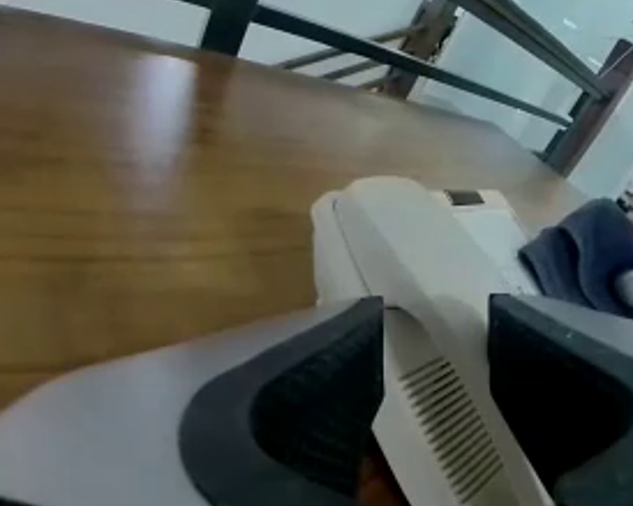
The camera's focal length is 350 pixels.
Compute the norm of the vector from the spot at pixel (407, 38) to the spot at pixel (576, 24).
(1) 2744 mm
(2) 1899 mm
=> 1
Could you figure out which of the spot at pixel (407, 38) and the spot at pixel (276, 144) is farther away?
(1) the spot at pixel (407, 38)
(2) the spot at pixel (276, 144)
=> 1
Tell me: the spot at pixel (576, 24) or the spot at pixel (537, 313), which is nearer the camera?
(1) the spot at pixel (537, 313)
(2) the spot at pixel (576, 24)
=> 1
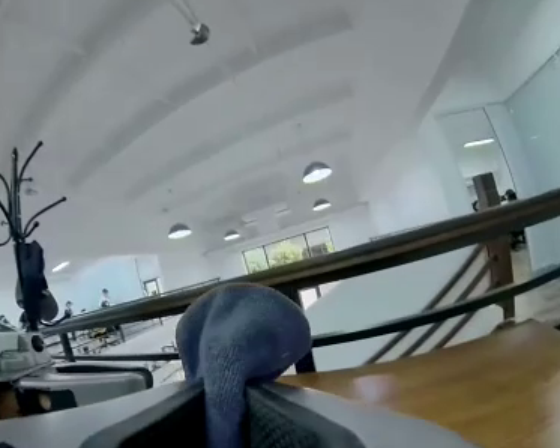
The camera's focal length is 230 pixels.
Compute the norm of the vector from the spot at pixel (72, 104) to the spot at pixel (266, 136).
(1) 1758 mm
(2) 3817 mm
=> 2
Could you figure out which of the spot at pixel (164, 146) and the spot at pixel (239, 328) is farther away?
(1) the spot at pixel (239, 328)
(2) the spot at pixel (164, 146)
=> 2
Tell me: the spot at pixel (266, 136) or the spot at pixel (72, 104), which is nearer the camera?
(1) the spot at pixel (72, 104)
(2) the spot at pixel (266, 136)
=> 1
